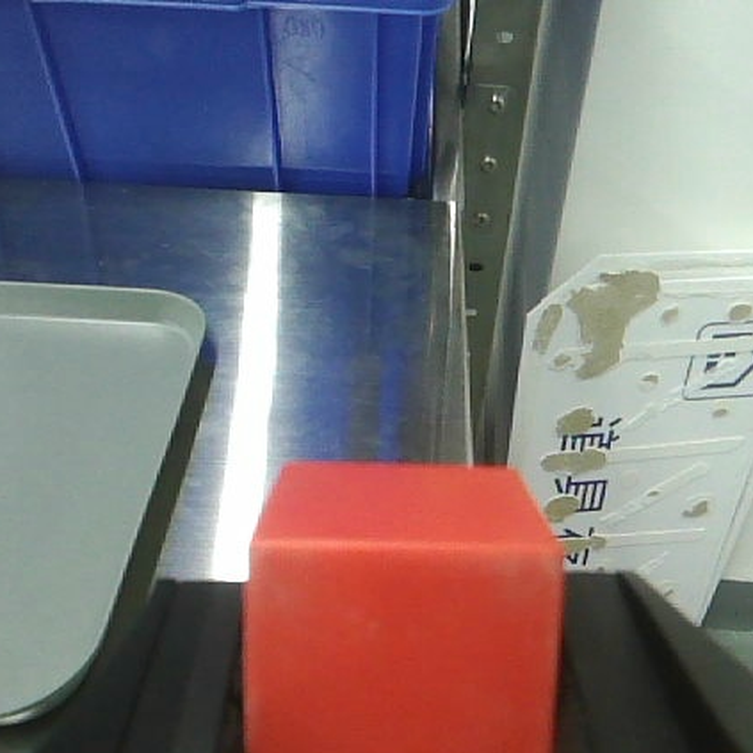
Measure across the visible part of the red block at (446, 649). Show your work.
Real size ≈ 3.2 cm
Edge pixels: (247, 645), (558, 652)
Apparent size = √((558 − 247)² + (652 − 645)²) = 311 px
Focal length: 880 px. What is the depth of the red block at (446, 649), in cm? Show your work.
Distance from the camera = focal length × real size / apparent size = 880 × 3.2 / 311 = 9.1 cm
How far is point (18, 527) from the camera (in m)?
0.349
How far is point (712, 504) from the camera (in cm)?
105.1
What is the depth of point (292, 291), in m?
0.491
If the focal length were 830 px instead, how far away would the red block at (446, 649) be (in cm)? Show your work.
Distance from the camera = focal length × real size / apparent size = 830 × 3.2 / 311 = 8.5 cm
